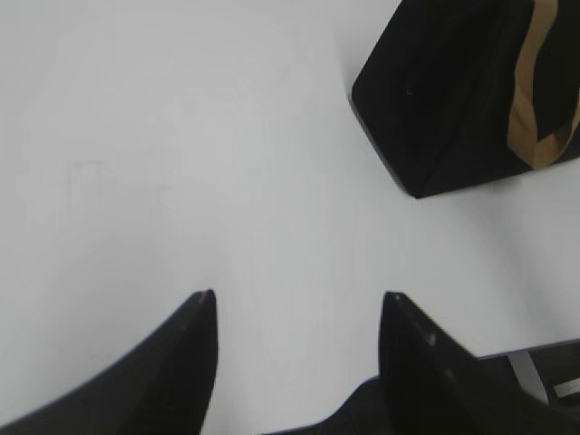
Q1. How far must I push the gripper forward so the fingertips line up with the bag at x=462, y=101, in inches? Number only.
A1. 8.7

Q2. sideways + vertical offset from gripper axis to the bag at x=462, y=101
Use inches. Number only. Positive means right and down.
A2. [+4.6, -1.2]

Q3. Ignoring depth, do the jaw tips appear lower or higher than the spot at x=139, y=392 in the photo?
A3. higher

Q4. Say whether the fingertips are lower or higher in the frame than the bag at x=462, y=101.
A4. lower

